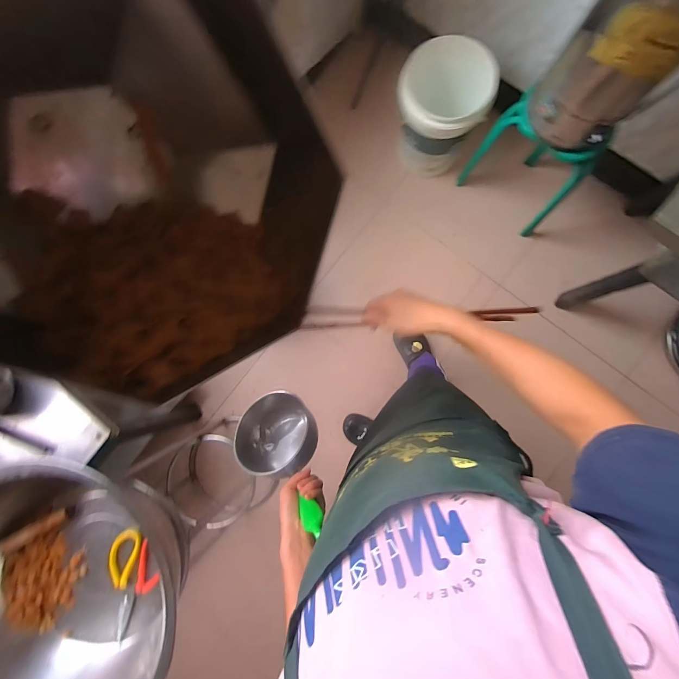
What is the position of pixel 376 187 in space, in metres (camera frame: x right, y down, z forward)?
(0.155, -0.635, 1.373)

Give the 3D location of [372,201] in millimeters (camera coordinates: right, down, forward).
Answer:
(140, -577, 1381)

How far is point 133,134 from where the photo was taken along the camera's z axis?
21.89 inches

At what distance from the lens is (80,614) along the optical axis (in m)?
0.64

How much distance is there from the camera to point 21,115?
1.470 feet

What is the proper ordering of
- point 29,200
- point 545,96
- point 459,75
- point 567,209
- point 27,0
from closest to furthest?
1. point 27,0
2. point 29,200
3. point 545,96
4. point 459,75
5. point 567,209

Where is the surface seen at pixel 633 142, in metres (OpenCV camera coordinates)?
(1.001, -0.670, 1.121)

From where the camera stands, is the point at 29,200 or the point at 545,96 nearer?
the point at 29,200

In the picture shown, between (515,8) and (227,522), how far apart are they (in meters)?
1.92

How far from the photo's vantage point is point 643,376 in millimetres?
1225

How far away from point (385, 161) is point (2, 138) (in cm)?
119.2

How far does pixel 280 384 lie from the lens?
1350mm

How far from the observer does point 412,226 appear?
1387 millimetres

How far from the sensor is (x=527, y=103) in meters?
0.91

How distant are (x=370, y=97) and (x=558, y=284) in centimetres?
105.3

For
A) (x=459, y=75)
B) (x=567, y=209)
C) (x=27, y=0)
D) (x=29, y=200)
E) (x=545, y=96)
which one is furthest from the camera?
(x=567, y=209)

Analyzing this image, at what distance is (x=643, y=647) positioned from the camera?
0.511 ft

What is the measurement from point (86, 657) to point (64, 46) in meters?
0.99

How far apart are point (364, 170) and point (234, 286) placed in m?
1.02

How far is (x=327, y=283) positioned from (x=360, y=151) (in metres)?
0.56

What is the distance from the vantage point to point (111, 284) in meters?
0.53

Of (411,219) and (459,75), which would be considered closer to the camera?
(459,75)

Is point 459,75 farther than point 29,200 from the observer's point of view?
Yes
